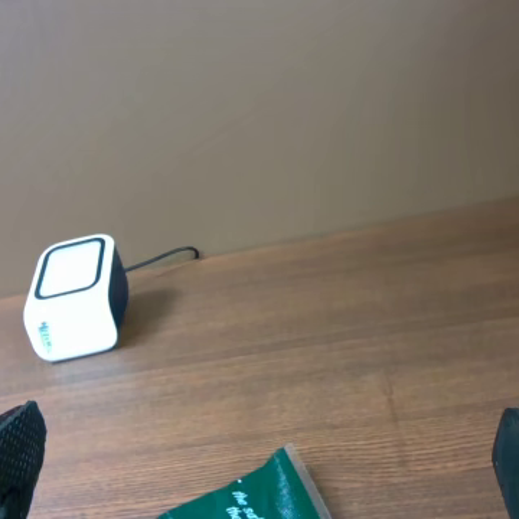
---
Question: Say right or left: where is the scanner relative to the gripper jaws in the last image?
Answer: left

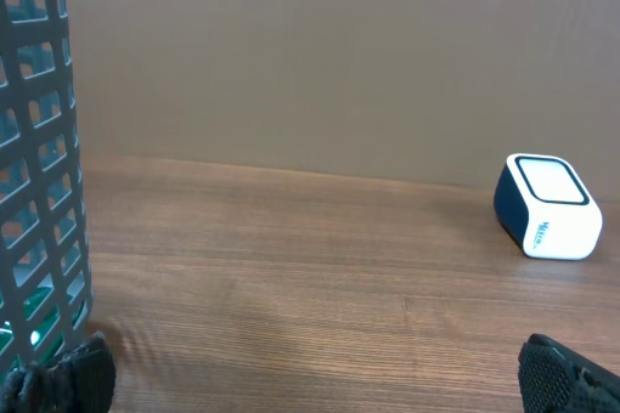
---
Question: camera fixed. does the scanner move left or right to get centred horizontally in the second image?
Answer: left

